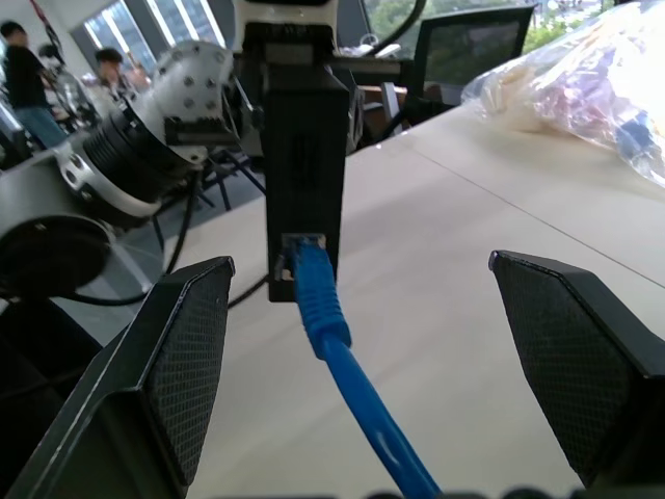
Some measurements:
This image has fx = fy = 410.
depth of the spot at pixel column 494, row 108 55.4 cm
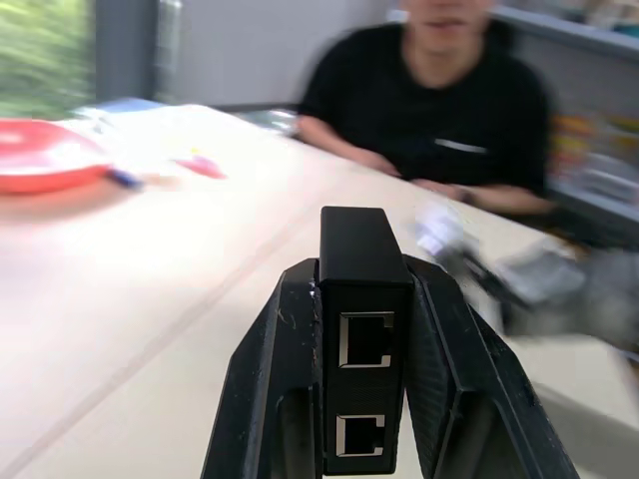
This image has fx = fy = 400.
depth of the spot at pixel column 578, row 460 26.6 cm
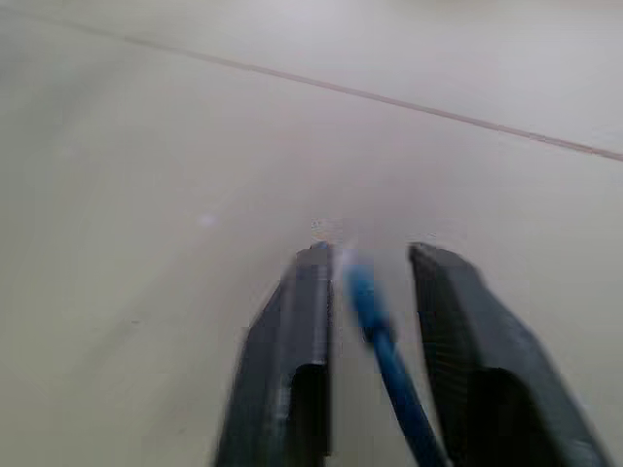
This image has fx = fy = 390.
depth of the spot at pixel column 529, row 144 14.3 cm
